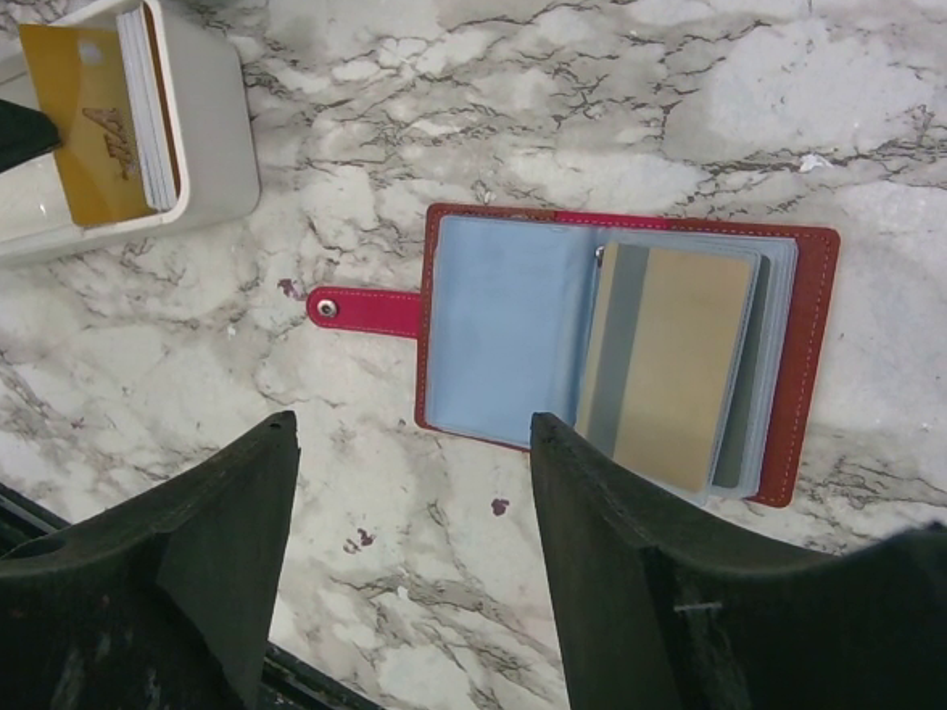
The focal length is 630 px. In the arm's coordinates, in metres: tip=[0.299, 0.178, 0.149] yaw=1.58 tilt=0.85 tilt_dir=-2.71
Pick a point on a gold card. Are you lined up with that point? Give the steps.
Gold card: at (74, 65)
Spot straight below the gripper: (552, 358)
Offset right in the image: about -0.200 m
Offset up in the image: about 0.132 m
Image right, in the arm's axes = (cos(yaw), sin(yaw)) = (cos(1.58), sin(1.58)) = (-0.009, 1.000)
Image up, in the arm's axes = (-sin(yaw), cos(yaw)) = (-1.000, -0.009)
Move = offset right * image right + offset up * image up = -0.200 * (-0.009, 1.000) + 0.132 * (-1.000, -0.009) = (-0.130, -0.201) m
New position = tip + move = (0.299, 0.178) + (-0.130, -0.201) = (0.169, -0.023) m
Length of the move = sqrt((-0.130)^2 + (-0.201)^2) = 0.239 m
Lined up (within 0.02 m)? 0.239 >= 0.02, so no
